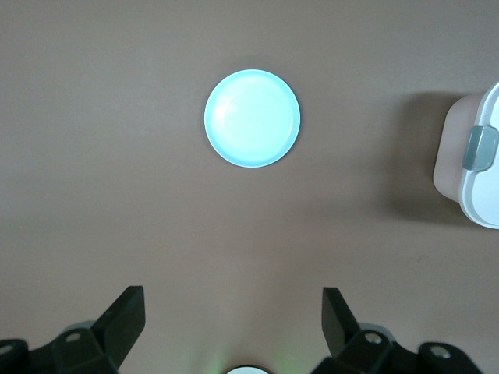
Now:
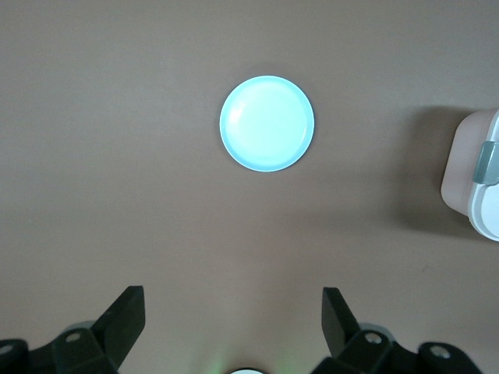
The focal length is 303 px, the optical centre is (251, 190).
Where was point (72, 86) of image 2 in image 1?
[55, 90]
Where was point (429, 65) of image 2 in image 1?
[416, 50]
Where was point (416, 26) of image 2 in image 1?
[401, 11]
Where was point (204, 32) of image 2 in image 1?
[184, 28]
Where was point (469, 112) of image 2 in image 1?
[459, 97]
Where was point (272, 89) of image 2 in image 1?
[256, 83]
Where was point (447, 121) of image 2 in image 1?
[436, 107]
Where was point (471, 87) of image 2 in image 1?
[460, 71]
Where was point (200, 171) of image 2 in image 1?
[188, 169]
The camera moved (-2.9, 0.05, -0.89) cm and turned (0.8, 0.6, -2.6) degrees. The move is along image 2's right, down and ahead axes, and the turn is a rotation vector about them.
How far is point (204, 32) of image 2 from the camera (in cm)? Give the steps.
Match in image 1: (184, 28)
Lens distortion: small
Without the rotation = (184, 28) rotated by (-0.8, -0.6, 2.6) degrees = (188, 30)
Shift in x = 188 - 204 = -16 px
Pixels from centre = 188 - 251 = -63 px
Depth = (focal length * move right - pixels from centre * move ahead) / shift = (303 * (-2.9) - (-63) * (-0.89)) / (-16) = (-878.7 - 56.07) / (-16) = -934.77 / (-16) = 58.4 cm
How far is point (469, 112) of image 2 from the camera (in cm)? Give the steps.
Match in image 1: (459, 97)
Lens distortion: small
Without the rotation = (459, 97) rotated by (-0.8, -0.6, 2.6) degrees = (457, 112)
Shift in x = 457 - 469 = -12 px
Pixels from centre = 457 - 251 = 206 px
Depth = (focal length * move right - pixels from centre * move ahead) / shift = (303 * (-2.9) - 206 * (-0.89)) / (-12) = (-878.7 - (-183.34)) / (-12) = -695.36 / (-12) = 57.9 cm
